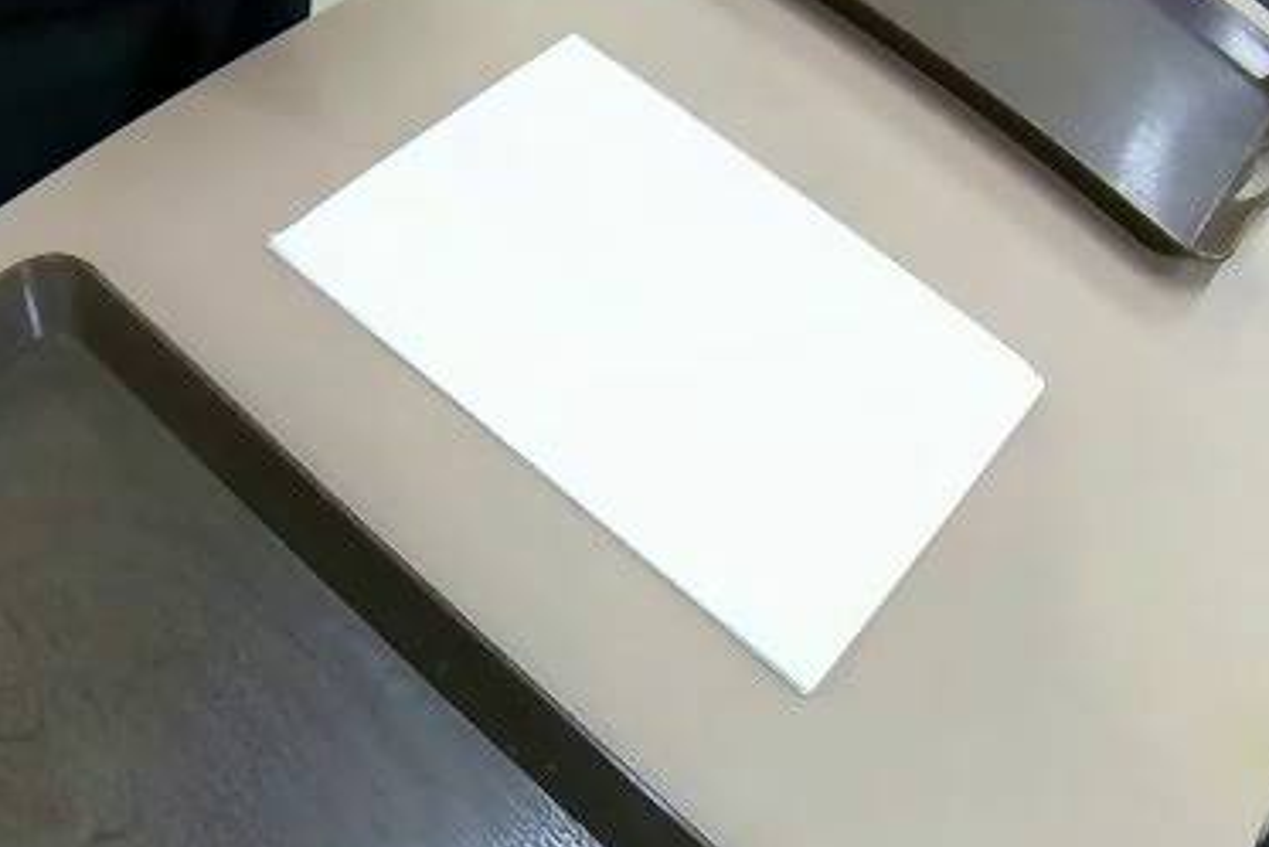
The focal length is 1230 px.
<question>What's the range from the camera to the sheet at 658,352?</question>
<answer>About 52.3 cm from the camera.</answer>
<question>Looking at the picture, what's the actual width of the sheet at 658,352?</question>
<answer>It's about 29.5 cm across.</answer>
